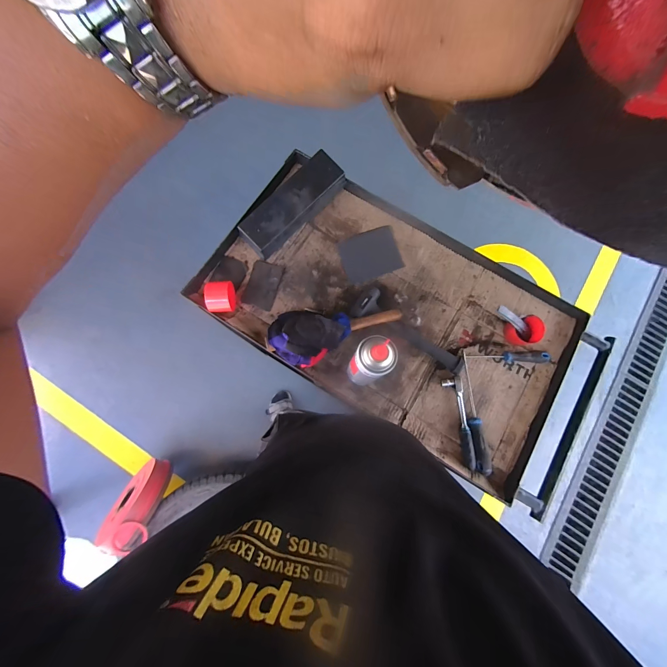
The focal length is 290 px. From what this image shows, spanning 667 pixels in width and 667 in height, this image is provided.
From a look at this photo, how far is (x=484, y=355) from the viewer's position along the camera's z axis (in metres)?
0.67

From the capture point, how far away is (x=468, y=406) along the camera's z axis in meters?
0.64

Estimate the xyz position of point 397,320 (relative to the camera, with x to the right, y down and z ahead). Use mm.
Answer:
(141, -29, 635)

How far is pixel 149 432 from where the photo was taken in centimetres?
147.5

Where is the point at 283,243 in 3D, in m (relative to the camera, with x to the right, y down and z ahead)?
(-0.121, -0.218, 0.704)

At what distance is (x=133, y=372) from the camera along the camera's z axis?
1.45m

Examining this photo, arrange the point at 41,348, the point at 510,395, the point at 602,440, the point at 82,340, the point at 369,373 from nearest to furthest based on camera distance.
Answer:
1. the point at 369,373
2. the point at 510,395
3. the point at 41,348
4. the point at 82,340
5. the point at 602,440

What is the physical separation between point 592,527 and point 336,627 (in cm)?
182.6

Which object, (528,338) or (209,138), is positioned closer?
(528,338)

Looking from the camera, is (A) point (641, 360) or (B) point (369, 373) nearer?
(B) point (369, 373)

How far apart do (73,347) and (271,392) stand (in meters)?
0.90

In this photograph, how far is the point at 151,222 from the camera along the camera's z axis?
53.43 inches

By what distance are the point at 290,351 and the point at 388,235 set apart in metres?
0.38

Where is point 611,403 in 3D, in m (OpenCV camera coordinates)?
(1.370, 0.344, 1.429)

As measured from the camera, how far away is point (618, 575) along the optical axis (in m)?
1.25

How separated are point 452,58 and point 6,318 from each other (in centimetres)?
24.4

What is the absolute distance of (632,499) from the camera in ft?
4.34

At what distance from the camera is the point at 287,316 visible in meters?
0.64

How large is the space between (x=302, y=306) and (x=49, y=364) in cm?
121.7

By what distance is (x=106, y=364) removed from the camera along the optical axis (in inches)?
53.47

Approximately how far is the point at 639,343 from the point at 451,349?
59.00 inches

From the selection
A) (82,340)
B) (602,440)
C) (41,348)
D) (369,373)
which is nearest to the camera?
(369,373)

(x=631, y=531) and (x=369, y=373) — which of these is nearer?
(x=369, y=373)
